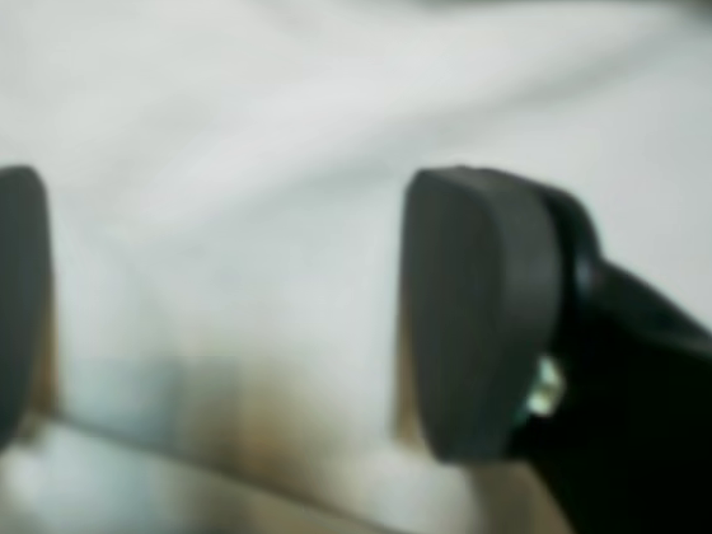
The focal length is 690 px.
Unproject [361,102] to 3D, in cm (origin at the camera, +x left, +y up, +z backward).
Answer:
(0.0, 2.6, -10.9)

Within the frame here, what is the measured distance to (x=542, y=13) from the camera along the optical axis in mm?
109

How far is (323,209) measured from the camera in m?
0.114

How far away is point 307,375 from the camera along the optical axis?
120 millimetres

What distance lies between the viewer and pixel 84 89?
105mm

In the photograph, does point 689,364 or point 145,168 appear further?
point 145,168

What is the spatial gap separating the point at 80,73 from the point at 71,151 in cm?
1.3

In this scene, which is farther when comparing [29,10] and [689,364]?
[29,10]

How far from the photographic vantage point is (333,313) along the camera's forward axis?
0.118 m

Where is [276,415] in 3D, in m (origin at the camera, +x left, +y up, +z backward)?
(0.014, -0.026, -0.122)

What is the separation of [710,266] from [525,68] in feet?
0.145

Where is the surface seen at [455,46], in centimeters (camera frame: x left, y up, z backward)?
(-1.5, 3.4, -11.0)

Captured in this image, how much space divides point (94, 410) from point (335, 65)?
0.235 feet

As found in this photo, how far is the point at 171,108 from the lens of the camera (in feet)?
0.347

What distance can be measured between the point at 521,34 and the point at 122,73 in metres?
0.062

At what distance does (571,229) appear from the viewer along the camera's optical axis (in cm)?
8.0

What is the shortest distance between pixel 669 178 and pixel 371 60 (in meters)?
0.050

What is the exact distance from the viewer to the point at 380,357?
12.0cm

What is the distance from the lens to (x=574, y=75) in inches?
4.44

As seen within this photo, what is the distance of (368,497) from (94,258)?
0.212 ft
